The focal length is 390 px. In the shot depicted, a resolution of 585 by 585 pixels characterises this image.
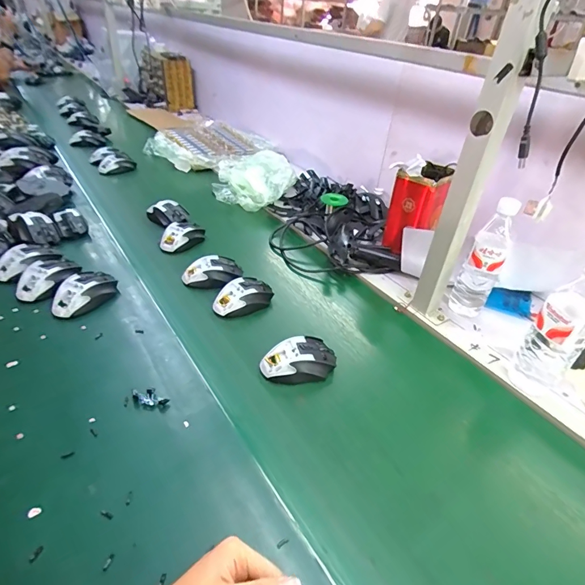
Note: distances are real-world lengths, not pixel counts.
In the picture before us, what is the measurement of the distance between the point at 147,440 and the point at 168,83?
5.784 ft

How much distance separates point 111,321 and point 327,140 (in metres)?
1.472

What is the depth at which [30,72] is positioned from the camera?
2.110 m

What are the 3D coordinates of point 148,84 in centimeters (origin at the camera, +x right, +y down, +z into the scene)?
(-68.6, -99.1, 183.3)

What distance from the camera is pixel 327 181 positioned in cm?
121.3

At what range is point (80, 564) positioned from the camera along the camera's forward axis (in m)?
0.373

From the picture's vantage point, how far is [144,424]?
50.6cm

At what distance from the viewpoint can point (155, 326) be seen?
648 mm

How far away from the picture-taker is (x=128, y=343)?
1.991 feet

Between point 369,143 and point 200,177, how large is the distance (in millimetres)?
777

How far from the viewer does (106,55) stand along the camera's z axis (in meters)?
2.046

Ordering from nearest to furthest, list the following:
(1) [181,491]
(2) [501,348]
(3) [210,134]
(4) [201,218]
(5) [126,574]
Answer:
(5) [126,574] → (1) [181,491] → (2) [501,348] → (4) [201,218] → (3) [210,134]

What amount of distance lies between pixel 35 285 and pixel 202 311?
11.30 inches

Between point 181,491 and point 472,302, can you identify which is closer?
point 181,491

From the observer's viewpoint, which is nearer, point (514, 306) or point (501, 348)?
point (501, 348)

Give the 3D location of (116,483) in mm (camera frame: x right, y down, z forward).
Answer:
(-200, 216, 437)

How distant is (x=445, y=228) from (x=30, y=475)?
2.185 ft

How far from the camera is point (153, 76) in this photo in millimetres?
1664

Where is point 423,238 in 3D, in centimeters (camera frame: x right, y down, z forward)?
(25.7, -10.5, 75.9)

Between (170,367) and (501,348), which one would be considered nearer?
(170,367)

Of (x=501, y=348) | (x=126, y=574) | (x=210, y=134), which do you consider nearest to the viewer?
(x=126, y=574)

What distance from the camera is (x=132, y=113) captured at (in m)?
1.845

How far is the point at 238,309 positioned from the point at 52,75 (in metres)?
2.441
